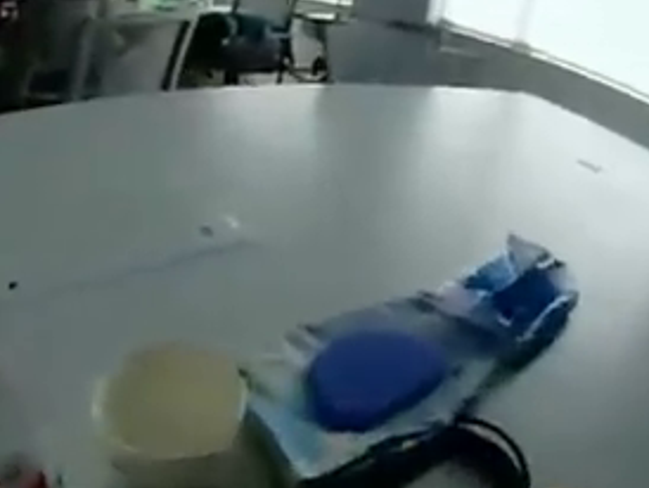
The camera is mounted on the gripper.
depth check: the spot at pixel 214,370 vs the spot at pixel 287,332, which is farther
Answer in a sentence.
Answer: It would be the spot at pixel 287,332.
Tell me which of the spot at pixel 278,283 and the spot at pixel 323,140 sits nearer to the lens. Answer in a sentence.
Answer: The closer one is the spot at pixel 278,283.
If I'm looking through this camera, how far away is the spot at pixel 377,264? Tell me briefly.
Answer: Maybe 48.0 centimetres.
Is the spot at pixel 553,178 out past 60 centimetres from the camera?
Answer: yes
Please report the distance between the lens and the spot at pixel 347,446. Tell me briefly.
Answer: 28.1 centimetres.
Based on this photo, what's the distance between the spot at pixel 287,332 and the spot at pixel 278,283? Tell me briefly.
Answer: Around 7.2 centimetres, point to point.
